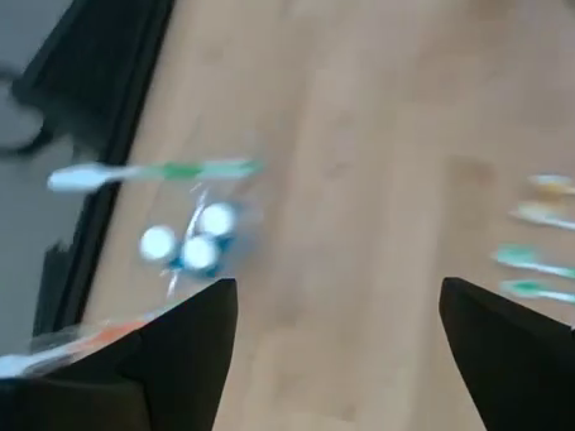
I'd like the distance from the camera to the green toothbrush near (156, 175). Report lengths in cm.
38.8 cm from the camera.
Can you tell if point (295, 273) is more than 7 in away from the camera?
Yes
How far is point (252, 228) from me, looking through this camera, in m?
It's 0.374 m away.
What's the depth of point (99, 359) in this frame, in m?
0.064 m from the camera.
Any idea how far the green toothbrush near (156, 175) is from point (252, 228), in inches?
Roughly 4.1 in.
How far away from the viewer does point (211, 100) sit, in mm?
The depth is 403 mm.
